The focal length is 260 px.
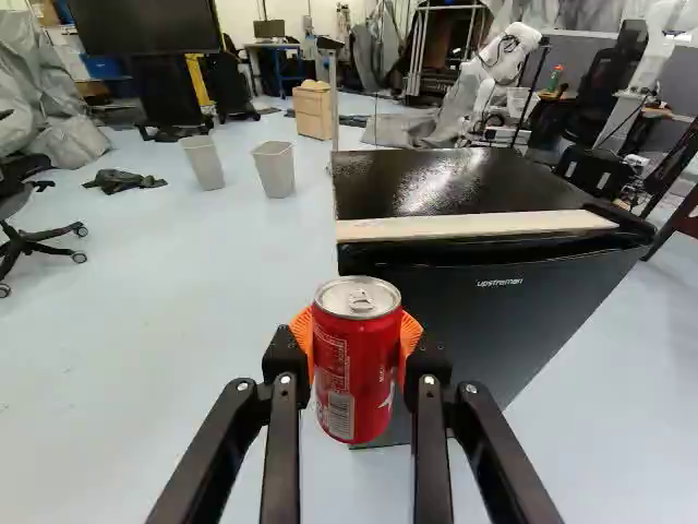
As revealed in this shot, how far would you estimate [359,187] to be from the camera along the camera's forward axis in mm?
494

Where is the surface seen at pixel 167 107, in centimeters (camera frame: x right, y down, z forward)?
(-249.6, -216.2, 335.2)

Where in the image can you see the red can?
(373, 377)

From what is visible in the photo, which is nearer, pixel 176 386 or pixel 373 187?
pixel 373 187

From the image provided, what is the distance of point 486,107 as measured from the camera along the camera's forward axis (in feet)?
6.989

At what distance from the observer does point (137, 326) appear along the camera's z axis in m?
1.197

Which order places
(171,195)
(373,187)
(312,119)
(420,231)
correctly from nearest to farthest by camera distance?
(420,231) → (373,187) → (171,195) → (312,119)

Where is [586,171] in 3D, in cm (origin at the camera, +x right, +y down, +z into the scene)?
(120.8, -53.5, 135.2)

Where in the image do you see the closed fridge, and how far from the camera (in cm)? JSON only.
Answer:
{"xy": [491, 317], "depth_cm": 44.5}

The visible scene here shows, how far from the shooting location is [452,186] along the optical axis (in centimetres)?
49.6

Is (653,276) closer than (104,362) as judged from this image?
No

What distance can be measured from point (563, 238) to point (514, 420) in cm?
82.6

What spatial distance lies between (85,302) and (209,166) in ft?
4.422

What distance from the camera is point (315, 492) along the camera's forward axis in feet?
2.487

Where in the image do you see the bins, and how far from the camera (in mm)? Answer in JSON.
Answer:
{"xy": [275, 169], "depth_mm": 2017}

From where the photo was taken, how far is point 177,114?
11.217ft

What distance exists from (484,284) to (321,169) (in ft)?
8.633

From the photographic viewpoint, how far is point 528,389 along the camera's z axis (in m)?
1.002

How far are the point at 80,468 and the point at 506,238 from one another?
1.340 meters

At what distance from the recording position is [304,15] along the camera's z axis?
590.6cm
